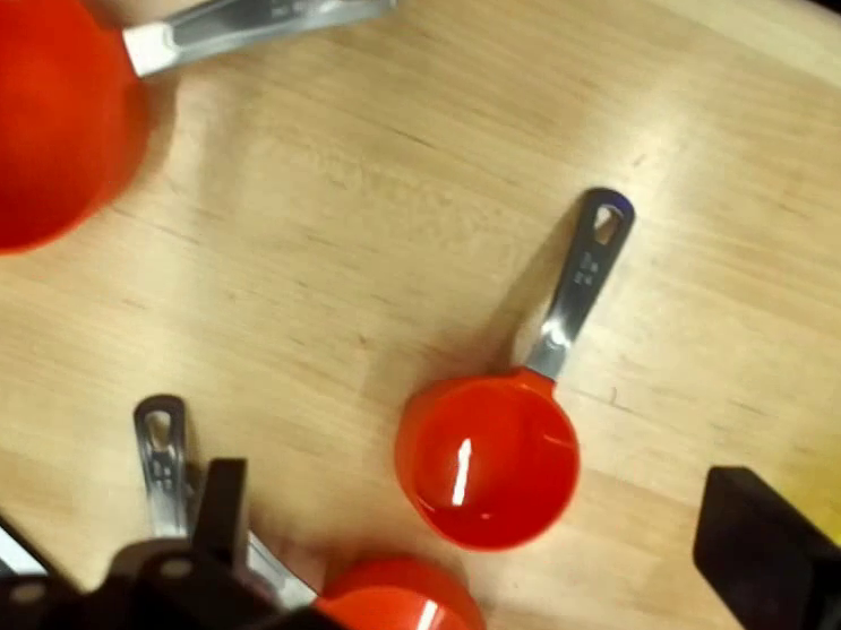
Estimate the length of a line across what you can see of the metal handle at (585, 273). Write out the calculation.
Actual span ≈ 7.1 cm
Edges: (548, 378), (615, 192)
Span in the image = √((615 - 548)² + (378 - 192)²) = 198 px
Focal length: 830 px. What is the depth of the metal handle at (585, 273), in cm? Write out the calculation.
Depth = focal length × actual span / span in the image = 830 × 7.1 / 198 = 29.8 cm
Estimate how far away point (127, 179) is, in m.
0.289
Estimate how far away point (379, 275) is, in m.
0.310
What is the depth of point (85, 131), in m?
0.287
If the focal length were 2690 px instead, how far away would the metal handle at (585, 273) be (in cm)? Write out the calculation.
Depth = focal length × actual span / span in the image = 2690 × 7.1 / 198 = 96.5 cm
